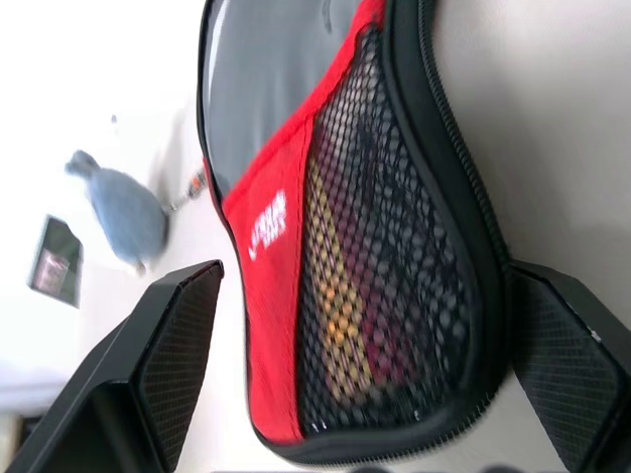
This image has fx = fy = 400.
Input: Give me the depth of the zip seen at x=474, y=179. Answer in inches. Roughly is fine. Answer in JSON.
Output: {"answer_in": 4}
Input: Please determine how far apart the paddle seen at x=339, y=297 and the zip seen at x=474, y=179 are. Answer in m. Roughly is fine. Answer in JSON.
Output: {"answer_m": 0.05}
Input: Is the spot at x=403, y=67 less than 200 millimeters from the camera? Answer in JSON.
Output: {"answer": true}
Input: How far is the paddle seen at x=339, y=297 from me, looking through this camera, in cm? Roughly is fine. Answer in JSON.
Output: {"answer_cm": 11}
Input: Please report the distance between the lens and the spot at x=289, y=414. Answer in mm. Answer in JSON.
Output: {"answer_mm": 128}
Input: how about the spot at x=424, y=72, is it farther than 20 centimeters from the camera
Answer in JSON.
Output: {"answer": false}
